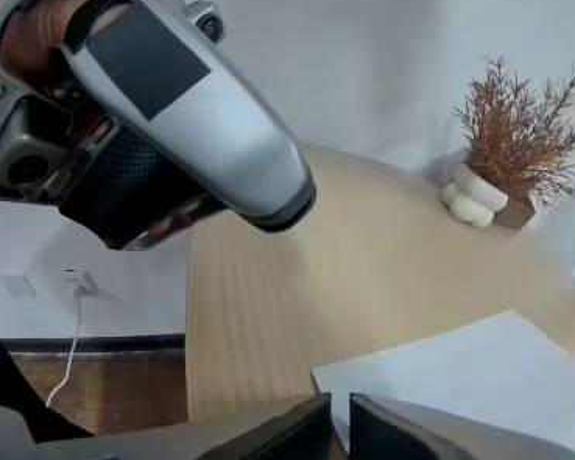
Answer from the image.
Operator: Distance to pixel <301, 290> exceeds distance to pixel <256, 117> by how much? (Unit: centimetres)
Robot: 9.8 cm
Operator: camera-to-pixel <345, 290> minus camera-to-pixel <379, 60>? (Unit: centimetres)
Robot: -18.5 cm
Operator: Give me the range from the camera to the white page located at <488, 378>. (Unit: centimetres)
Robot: 10.6 cm
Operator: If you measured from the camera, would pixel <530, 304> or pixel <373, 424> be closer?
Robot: Pixel <373, 424>
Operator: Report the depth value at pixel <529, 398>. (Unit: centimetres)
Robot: 8.2 cm
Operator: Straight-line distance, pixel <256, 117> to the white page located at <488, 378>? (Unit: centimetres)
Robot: 20.1 cm
